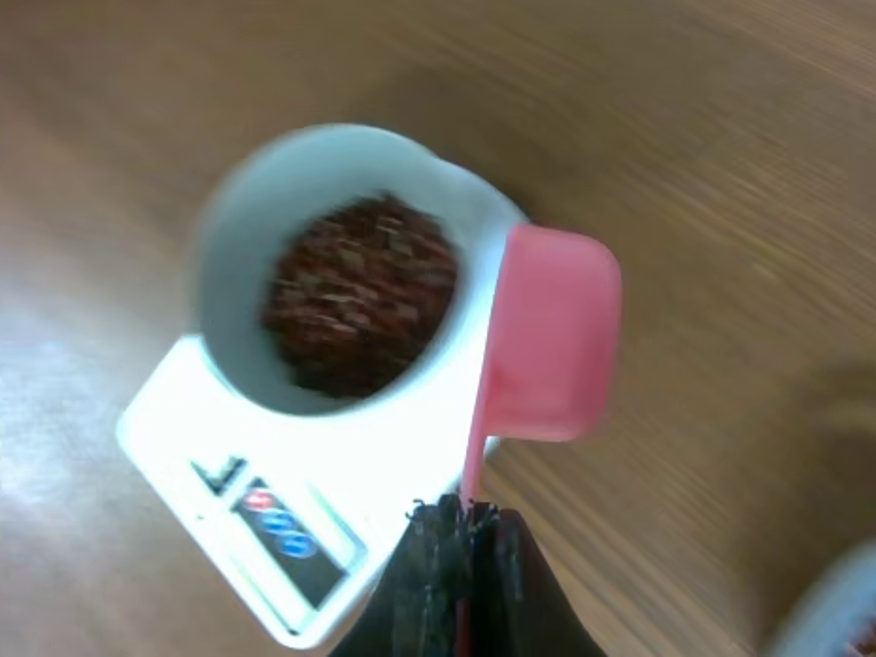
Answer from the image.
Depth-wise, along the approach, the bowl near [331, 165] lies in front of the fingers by 20.0 centimeters.
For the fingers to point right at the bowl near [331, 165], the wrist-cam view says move up.
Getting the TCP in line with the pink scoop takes 1.4 centimeters to the right and 2.4 centimeters up.
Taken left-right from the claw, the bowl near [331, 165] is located 6.7 centimeters to the left.
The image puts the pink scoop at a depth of 11.3 centimeters.
